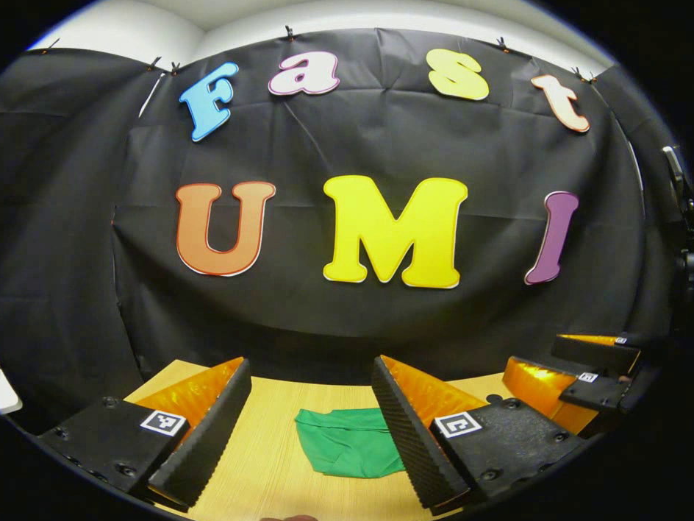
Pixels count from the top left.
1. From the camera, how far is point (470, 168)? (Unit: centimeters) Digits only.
49.7
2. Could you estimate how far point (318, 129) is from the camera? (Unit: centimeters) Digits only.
51.0
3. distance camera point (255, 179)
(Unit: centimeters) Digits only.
53.1
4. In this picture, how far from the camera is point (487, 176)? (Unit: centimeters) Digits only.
49.8
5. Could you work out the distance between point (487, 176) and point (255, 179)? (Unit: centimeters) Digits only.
60.0
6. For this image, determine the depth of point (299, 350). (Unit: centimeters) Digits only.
57.3
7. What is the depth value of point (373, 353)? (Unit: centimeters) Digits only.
57.7
